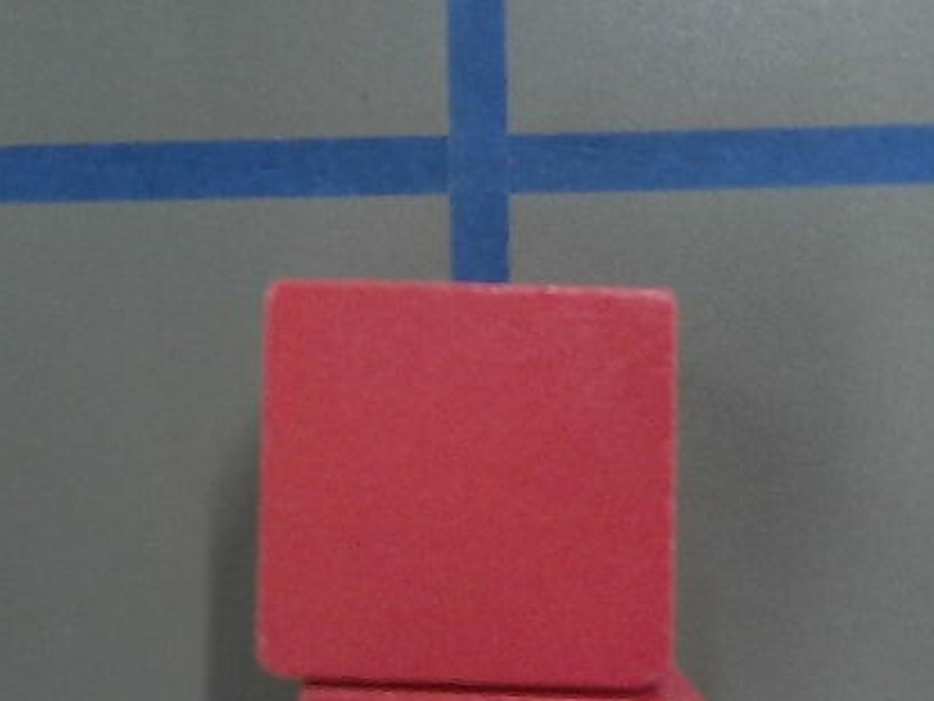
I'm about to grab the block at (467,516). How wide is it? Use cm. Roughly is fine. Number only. 5
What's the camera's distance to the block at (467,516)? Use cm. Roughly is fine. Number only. 13
